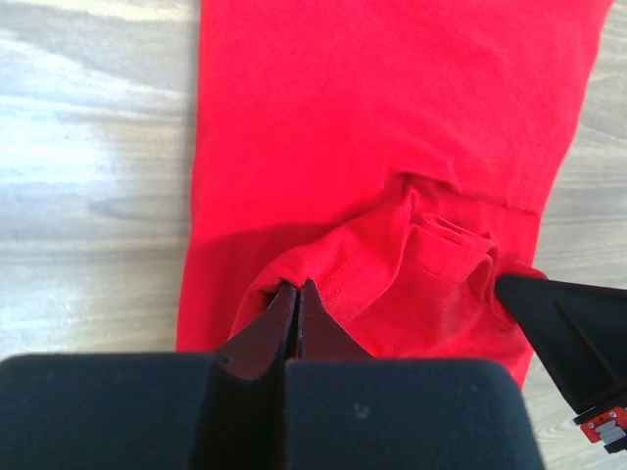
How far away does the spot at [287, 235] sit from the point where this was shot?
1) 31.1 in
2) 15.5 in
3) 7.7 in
3)
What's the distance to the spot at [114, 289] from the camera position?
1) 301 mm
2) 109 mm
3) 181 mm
3)
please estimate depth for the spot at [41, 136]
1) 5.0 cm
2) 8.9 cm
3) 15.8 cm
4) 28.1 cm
3)
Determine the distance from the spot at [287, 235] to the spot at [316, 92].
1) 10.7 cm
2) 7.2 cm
2)
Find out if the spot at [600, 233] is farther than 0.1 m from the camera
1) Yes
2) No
1)
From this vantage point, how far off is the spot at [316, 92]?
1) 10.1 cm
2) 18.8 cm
2)
